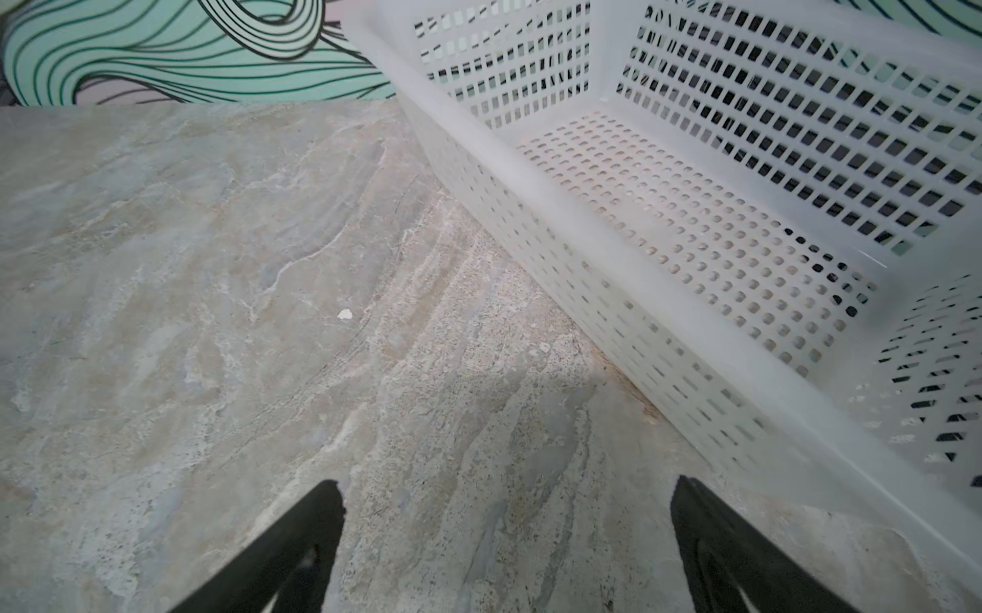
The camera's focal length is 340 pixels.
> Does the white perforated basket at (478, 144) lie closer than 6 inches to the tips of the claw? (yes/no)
yes
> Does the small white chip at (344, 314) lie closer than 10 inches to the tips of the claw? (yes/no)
yes
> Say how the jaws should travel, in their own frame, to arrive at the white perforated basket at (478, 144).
left by 0.3 inches; up by 3.1 inches; forward by 3.6 inches
